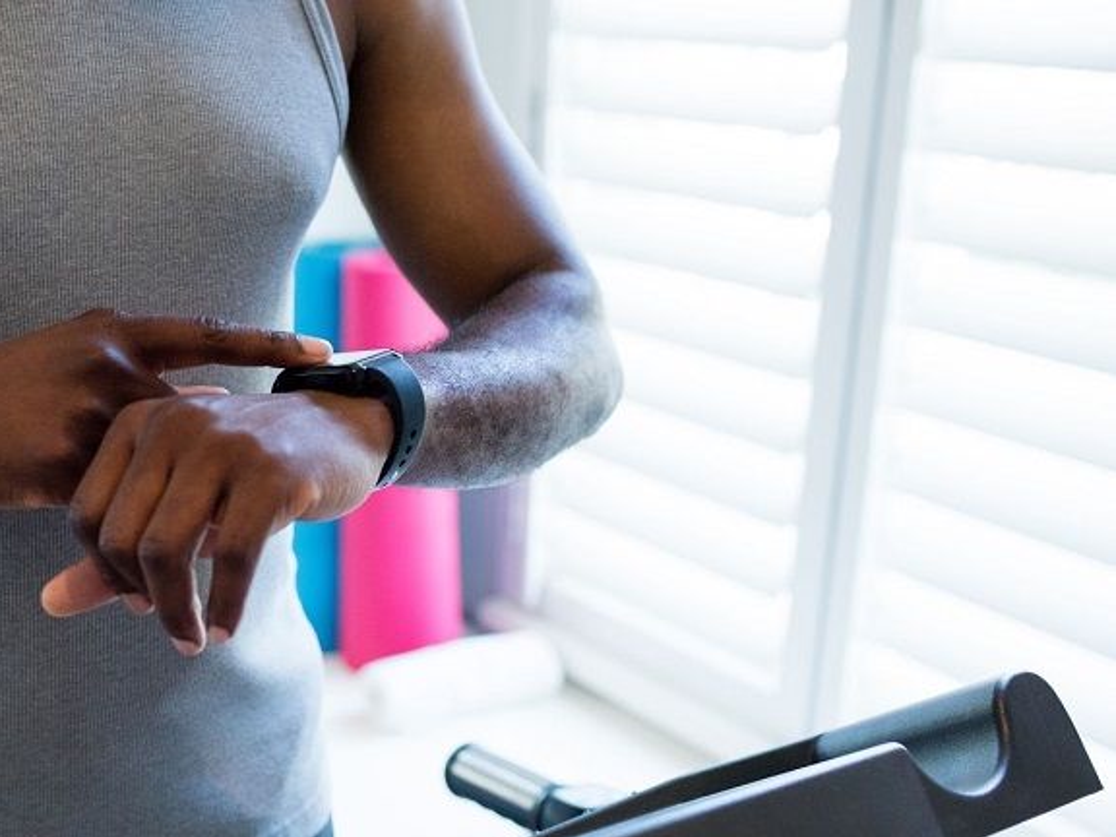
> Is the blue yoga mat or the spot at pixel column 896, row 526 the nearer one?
spot at pixel column 896, row 526
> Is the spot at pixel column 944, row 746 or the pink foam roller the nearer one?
spot at pixel column 944, row 746
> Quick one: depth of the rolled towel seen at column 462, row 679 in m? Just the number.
3.60
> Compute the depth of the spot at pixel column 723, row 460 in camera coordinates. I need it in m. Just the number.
3.31
